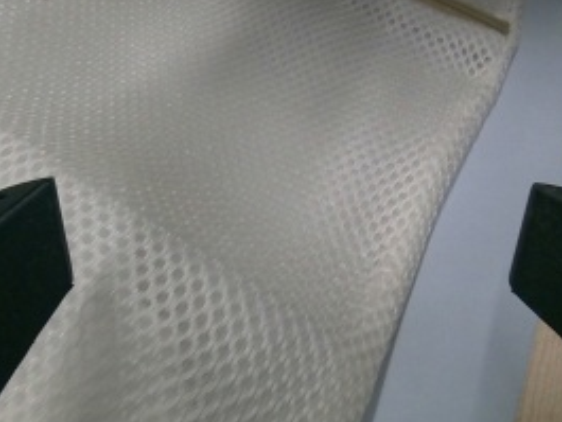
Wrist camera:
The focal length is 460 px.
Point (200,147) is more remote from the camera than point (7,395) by 5.5 cm.
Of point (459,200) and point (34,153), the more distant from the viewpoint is point (459,200).
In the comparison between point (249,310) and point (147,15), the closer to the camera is point (249,310).
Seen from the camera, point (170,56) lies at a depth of 17.8 cm.
